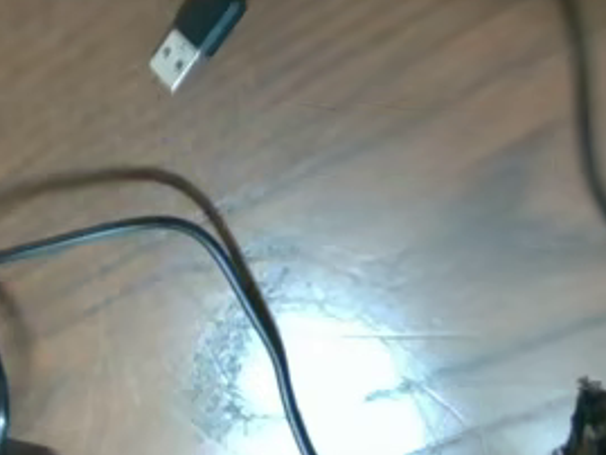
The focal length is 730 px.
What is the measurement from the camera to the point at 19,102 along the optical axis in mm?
200

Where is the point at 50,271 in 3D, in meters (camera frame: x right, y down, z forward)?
(-0.075, 0.013, 0.213)

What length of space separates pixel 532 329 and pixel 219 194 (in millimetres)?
94

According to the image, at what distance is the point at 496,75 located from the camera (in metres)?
0.189

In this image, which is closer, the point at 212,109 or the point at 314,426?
the point at 212,109

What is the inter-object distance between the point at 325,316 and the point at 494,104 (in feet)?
0.242

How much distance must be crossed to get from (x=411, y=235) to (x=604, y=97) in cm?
6.0

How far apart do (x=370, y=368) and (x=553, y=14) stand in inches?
4.20

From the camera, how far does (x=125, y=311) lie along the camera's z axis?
21.5cm

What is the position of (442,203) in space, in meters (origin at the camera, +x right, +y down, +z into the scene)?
(0.037, -0.006, 0.199)

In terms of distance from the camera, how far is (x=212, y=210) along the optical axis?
0.671 ft

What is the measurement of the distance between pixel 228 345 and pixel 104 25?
9.7 cm

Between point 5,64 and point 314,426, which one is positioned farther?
point 314,426

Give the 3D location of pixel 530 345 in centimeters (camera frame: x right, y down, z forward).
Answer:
(6.3, 3.3, 20.8)

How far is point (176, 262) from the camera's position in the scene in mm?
209

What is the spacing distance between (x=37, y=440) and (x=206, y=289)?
0.256 feet

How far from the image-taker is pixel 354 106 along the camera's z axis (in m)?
0.194

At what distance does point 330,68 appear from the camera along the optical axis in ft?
0.628

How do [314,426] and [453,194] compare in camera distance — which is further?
[314,426]

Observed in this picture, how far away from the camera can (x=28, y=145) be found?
8.01 inches

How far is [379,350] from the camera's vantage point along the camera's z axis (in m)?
0.212
